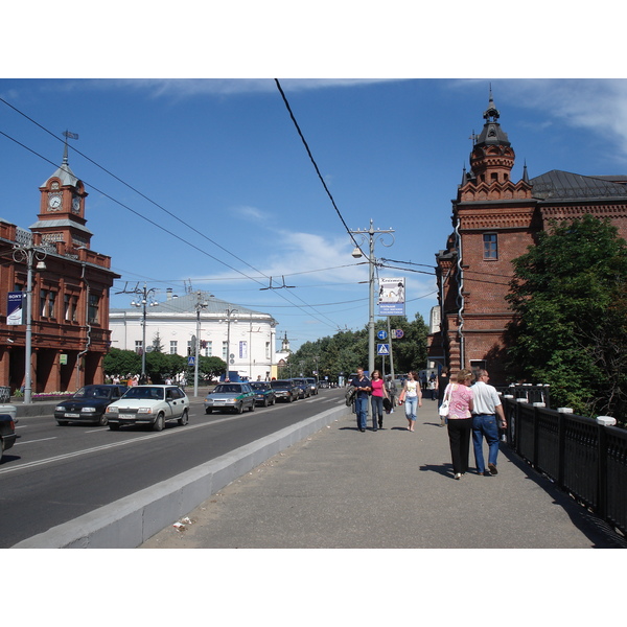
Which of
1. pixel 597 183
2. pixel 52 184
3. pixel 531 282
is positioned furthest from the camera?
pixel 52 184

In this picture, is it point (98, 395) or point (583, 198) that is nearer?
point (98, 395)

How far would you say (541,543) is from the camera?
251 inches

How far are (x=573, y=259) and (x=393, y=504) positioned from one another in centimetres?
2763

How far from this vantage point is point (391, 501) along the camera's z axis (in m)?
8.38

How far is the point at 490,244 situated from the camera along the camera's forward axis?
39.8 meters

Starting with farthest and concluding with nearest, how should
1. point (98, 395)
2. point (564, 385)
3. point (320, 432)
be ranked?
point (564, 385)
point (98, 395)
point (320, 432)

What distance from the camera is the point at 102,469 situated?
11.5 metres

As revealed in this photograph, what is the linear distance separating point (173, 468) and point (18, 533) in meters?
4.90

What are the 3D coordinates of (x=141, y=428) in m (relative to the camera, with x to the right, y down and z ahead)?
(-5.69, 3.82, 21.34)

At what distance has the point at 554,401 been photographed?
29.6 meters

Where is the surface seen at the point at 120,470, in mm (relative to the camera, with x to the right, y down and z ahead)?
(-3417, 2787, 11422)

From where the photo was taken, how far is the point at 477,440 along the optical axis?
10.6 m

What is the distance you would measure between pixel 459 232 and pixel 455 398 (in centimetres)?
3111

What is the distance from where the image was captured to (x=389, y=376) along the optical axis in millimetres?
44031

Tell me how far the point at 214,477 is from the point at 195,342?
4132cm

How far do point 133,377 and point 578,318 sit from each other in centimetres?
3781

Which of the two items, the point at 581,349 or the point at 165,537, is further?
the point at 581,349

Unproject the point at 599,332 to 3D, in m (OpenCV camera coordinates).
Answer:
(13.15, 0.89, 29.66)

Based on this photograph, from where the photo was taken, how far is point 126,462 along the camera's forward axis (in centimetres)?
1259

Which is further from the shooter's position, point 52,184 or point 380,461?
point 52,184

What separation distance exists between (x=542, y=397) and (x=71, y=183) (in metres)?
42.8

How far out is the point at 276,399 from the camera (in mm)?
46875
